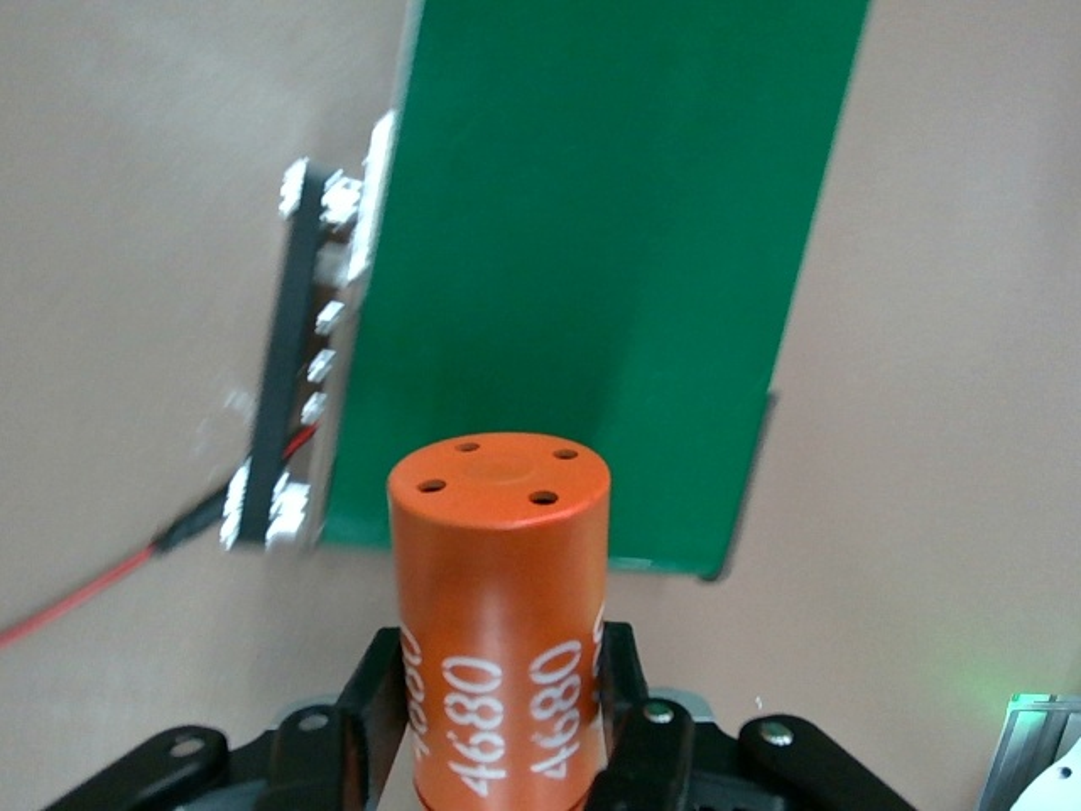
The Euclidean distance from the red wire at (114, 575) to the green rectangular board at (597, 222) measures 22.6 cm.
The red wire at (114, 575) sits 25.2 cm from the camera.
